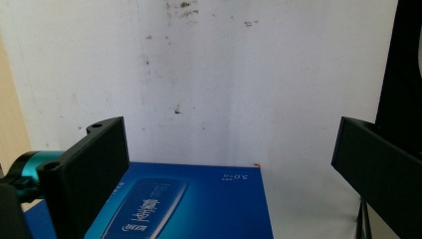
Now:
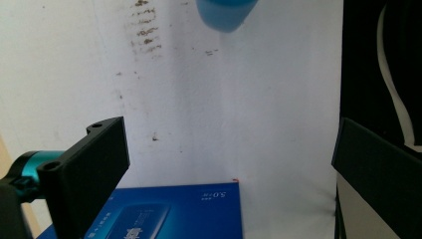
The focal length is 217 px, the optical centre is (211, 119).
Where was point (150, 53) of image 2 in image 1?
[186, 18]
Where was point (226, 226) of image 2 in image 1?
[251, 207]
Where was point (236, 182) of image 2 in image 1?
[257, 167]
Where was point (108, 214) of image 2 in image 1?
[122, 184]
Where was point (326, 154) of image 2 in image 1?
hidden
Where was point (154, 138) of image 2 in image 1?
[177, 111]
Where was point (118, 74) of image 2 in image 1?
[149, 37]
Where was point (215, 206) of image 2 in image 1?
[237, 187]
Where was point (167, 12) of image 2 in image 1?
out of view
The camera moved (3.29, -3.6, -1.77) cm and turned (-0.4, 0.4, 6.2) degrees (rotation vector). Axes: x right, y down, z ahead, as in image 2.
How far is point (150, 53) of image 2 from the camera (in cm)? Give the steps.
In image 1: (186, 18)
Lens distortion: small
Corrected for the turn = (186, 18) rotated by (0.4, -0.4, -6.2) degrees = (173, 19)
Shift in y = 19 - 53 = -34 px
Pixels from centre = 19 - 119 = -100 px
Depth = (focal length * move down - pixels from centre * move ahead) / shift = (217 * (-3.6) - (-100) * (-1.77)) / (-34) = (-781.2 - 177) / (-34) = -958.2 / (-34) = 28.2 cm
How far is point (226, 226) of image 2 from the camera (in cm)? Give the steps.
In image 1: (251, 207)
Lens distortion: small
Corrected for the turn = (251, 207) rotated by (0.4, -0.4, -6.2) degrees = (258, 200)
Shift in x = 258 - 226 = 32 px
Pixels from centre = 258 - 211 = 47 px
Depth = (focal length * move right - pixels from centre * move ahead) / shift = (217 * 3.29 - 47 * (-1.77)) / 32 = (713.93 - (-83.19)) / 32 = 797.12 / 32 = 24.9 cm
